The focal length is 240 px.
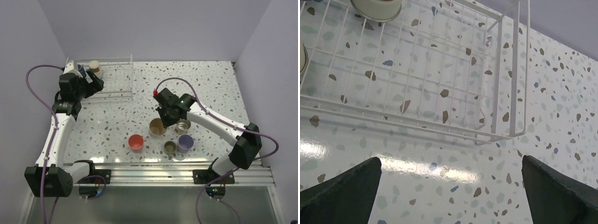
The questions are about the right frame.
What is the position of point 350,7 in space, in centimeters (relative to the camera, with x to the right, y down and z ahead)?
(-16.6, -17.5, 41.7)

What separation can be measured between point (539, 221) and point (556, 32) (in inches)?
23.96

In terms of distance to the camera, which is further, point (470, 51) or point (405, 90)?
point (470, 51)

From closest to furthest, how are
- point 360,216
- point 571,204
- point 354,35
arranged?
point 571,204, point 360,216, point 354,35

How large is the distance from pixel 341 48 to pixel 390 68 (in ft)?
0.262

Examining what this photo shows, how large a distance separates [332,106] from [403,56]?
14.4cm

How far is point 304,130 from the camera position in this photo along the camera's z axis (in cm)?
34.3

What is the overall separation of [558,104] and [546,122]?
69 millimetres

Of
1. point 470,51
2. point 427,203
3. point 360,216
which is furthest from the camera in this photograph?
point 470,51

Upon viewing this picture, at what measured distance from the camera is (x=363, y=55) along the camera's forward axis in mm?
405

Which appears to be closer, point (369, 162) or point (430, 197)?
point (369, 162)

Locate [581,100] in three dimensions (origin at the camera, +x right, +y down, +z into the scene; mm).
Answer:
(349, -30, 606)

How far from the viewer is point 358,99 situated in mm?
383

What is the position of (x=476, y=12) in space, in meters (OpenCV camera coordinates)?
(0.060, -0.219, 0.532)

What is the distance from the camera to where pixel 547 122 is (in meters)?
0.536

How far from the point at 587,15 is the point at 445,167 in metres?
0.476

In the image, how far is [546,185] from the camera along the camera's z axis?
100 mm

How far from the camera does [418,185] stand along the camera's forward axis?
1.260ft

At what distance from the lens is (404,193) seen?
37.3 cm

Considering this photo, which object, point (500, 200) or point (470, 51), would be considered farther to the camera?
point (470, 51)

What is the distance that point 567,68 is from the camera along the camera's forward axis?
24.17 inches

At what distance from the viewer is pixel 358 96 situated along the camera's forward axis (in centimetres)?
38.4

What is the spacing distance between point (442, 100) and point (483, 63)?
13.3cm
